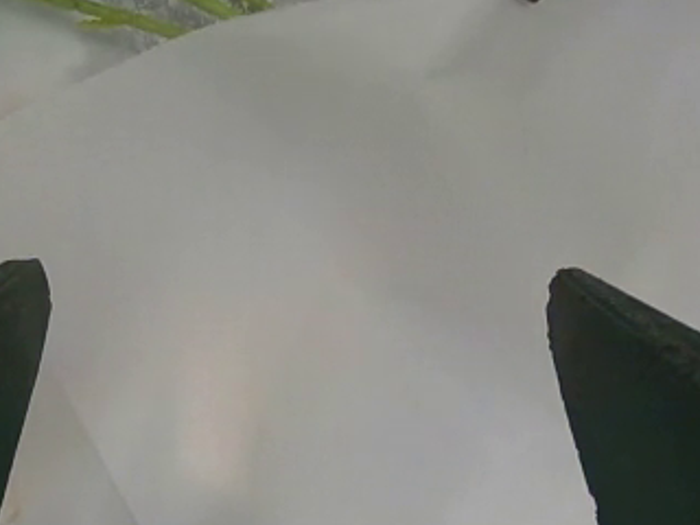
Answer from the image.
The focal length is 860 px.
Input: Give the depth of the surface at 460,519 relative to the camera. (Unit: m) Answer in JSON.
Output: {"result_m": 0.341}
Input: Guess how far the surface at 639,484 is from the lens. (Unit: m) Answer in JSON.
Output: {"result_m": 0.115}
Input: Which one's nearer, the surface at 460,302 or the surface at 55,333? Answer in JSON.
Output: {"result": "surface at 55,333"}
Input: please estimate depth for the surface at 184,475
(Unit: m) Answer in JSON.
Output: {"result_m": 0.299}
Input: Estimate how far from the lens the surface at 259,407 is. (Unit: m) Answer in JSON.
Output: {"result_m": 0.310}
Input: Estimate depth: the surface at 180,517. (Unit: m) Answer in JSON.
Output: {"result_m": 0.299}
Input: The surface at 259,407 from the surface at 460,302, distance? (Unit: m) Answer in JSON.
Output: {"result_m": 0.089}
